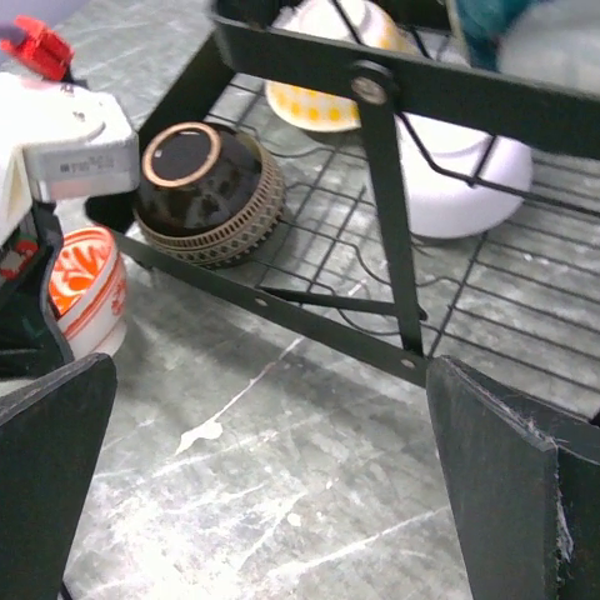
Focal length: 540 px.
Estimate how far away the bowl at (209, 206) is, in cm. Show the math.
Physical size ≈ 9.7 cm
Edge pixels: (200, 266), (221, 125)
Size in pixels = √((221 - 200)² + (266 - 125)²) = 143 px
Depth = focal length · physical size / size in pixels = 540 · 9.7 / 143 = 36.6 cm
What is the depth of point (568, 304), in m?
0.342
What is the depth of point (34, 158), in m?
0.202
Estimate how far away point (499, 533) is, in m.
0.099
